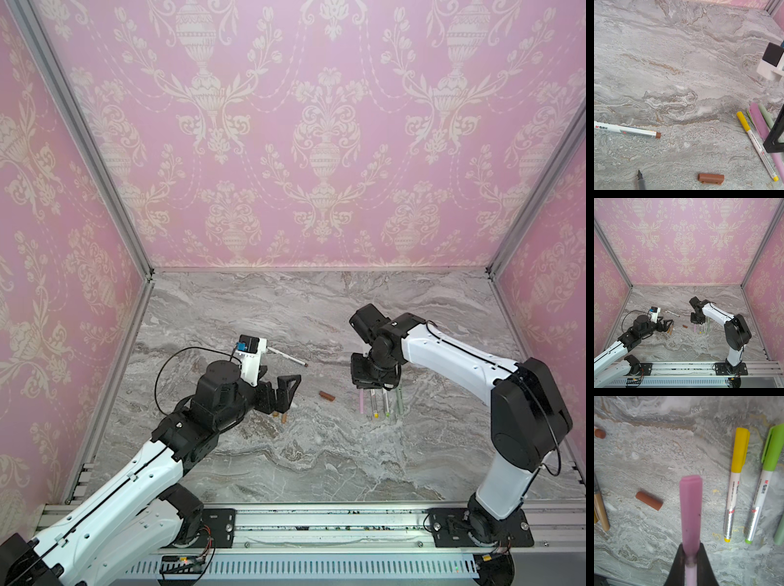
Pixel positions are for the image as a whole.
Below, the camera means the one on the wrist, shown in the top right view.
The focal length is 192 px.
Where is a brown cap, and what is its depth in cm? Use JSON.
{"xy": [711, 179], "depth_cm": 29.6}
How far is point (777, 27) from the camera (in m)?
0.74
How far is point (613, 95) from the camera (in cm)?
31.4
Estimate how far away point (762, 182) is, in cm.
34.3
